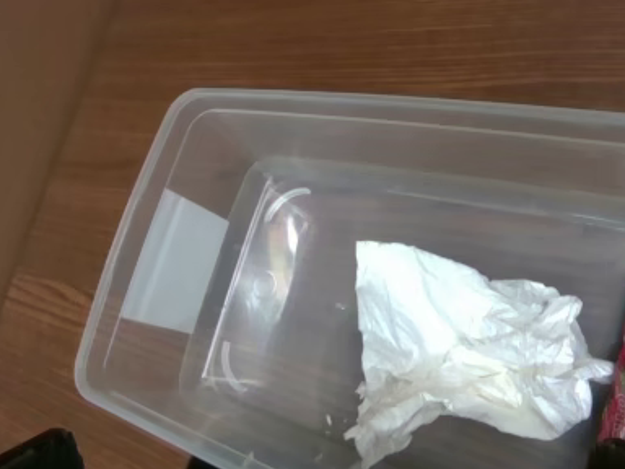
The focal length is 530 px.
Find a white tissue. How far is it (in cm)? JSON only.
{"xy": [474, 354], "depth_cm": 27.1}
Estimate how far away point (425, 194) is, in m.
0.338
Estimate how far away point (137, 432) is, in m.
0.398
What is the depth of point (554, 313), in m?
0.261
